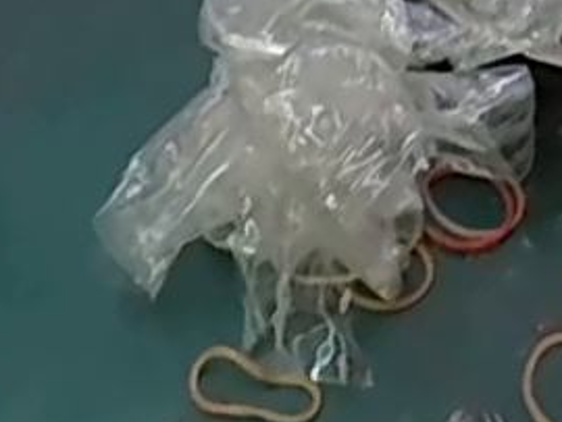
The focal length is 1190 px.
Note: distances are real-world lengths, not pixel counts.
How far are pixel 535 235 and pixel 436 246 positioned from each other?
29 millimetres

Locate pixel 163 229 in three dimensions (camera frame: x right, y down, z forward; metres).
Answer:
(-0.031, 0.005, 0.310)

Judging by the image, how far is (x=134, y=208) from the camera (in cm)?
31.0

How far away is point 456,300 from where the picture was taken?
12.95 inches

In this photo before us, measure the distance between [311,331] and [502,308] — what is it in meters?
0.055

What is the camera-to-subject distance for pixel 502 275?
13.12 inches

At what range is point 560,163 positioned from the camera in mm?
355

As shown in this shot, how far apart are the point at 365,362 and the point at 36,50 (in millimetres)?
619

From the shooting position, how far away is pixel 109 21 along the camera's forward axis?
2.770 feet

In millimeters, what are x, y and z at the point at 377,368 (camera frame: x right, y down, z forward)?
(26, 42, 314)

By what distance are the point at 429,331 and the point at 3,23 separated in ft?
2.047

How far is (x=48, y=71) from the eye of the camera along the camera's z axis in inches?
34.82

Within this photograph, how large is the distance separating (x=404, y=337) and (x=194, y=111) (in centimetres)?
8.3

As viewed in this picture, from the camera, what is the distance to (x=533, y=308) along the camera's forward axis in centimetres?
32.6

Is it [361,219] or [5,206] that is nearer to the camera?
[361,219]

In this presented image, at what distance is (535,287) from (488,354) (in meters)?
0.027

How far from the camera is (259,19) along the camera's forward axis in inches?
13.70

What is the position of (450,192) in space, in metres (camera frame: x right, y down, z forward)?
(0.049, -0.005, 0.344)

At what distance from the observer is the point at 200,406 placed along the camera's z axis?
304 millimetres
